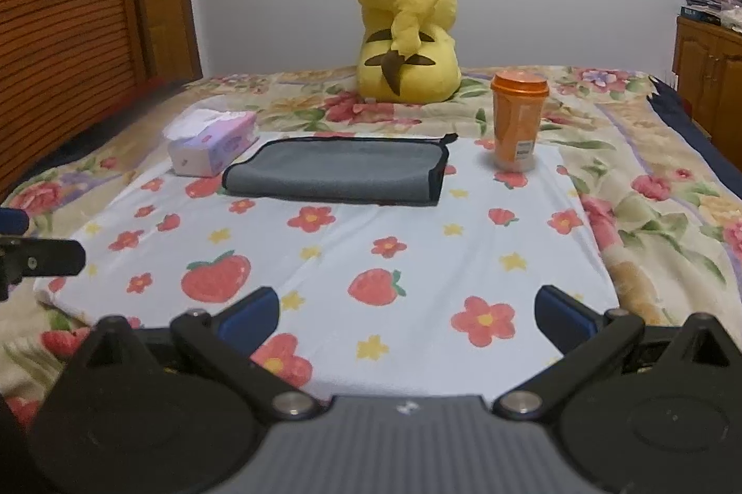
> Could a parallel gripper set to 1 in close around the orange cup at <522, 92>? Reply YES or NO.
NO
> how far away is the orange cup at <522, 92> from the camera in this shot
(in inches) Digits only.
18.8
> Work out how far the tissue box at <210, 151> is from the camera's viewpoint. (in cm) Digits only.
53.1
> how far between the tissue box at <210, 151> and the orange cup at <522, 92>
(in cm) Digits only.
45.7
